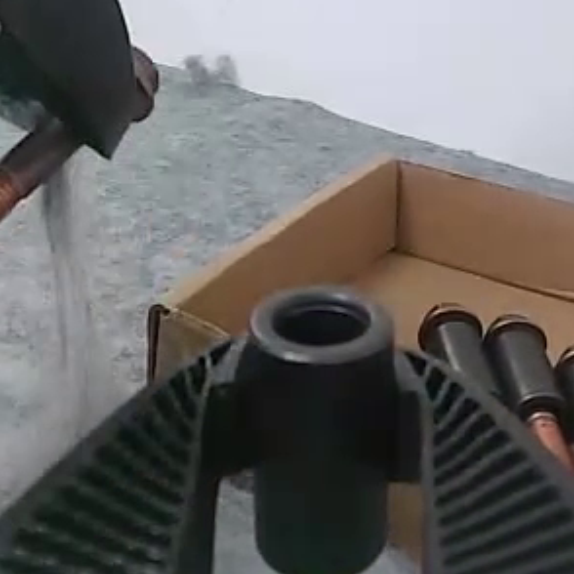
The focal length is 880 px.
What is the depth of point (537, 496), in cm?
9.1
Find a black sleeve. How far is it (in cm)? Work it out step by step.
Location: (317, 438)
Opposite edges: (246, 435), (399, 435)
Apparent span = 399 - 246 = 153 px
Physical span ~ 2.0 cm
Depth = focal length * physical span / apparent span = 880 * 2.0 / 153 = 11.5 cm
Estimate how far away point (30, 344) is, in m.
0.274
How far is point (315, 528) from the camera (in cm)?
11.6
